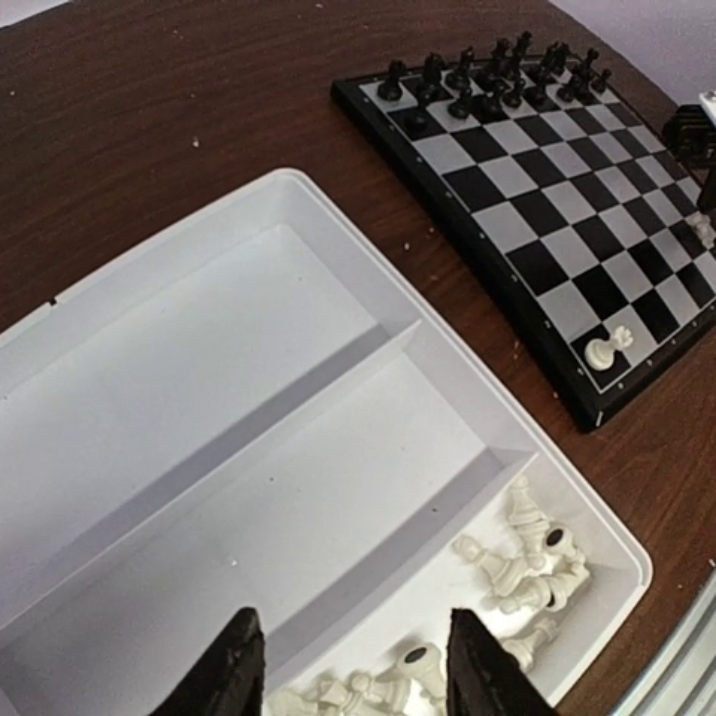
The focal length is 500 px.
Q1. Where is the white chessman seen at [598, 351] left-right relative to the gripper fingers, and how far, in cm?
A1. Right by 13.1 centimeters

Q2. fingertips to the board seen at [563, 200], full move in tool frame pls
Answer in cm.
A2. Right by 13.7 centimeters, up by 6.7 centimeters and forward by 26.0 centimeters

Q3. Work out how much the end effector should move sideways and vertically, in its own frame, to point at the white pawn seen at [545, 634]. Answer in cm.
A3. Right by 8.8 centimeters and down by 10.6 centimeters

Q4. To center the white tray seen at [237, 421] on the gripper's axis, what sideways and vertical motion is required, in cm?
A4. Left by 5.5 centimeters and down by 2.7 centimeters

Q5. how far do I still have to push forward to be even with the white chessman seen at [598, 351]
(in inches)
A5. 6.7 inches

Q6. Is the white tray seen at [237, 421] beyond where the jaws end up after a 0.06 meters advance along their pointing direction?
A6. Yes

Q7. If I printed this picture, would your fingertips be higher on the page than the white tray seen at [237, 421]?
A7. No

